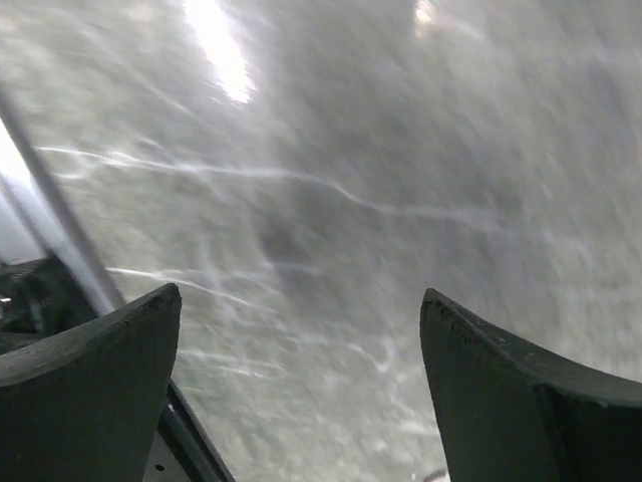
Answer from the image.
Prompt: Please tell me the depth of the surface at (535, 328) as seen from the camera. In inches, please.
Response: That's 8.0 in.

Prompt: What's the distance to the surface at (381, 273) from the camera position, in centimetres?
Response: The depth is 19.6 cm.

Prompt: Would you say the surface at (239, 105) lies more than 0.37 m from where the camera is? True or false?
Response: False

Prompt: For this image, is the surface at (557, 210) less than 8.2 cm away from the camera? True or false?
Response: False

